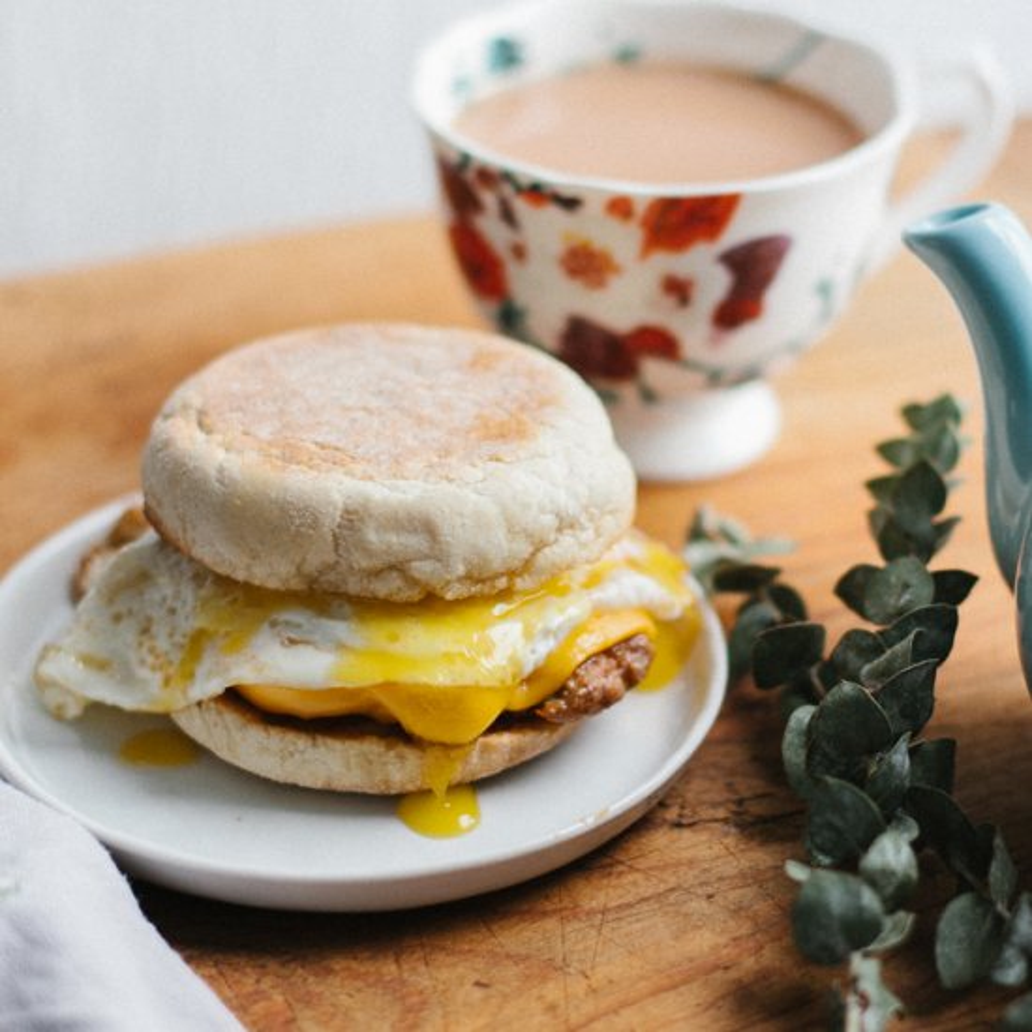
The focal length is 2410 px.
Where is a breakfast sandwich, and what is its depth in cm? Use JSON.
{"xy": [379, 561], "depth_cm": 43.6}
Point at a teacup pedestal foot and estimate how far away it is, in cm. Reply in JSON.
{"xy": [698, 432], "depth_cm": 58.9}
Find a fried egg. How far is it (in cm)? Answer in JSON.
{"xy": [357, 640], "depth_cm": 44.2}
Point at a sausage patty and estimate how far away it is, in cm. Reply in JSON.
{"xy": [599, 682], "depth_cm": 45.6}
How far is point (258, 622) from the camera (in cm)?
45.0
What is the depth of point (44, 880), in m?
0.41
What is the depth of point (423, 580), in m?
0.44
